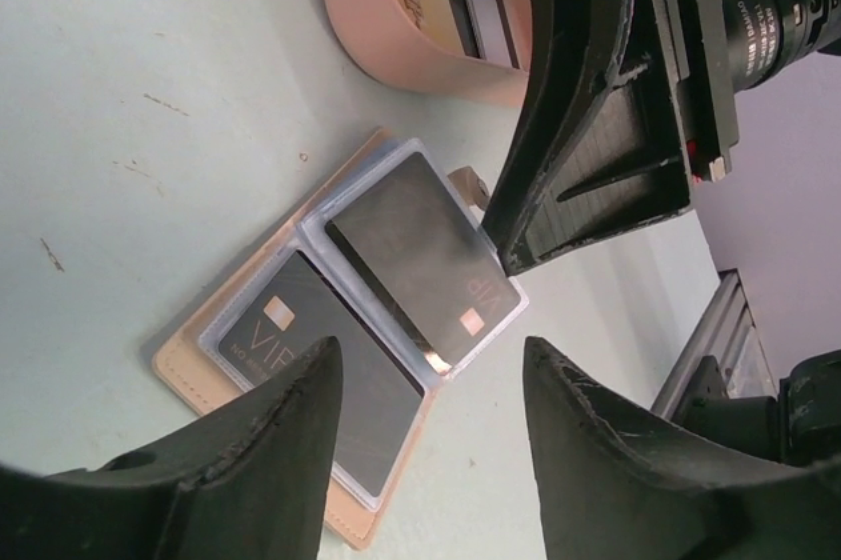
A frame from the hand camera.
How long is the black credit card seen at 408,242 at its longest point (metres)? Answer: 0.084
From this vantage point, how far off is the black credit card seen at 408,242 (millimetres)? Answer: 245
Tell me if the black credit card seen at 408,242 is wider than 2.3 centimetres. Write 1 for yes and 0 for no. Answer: 1
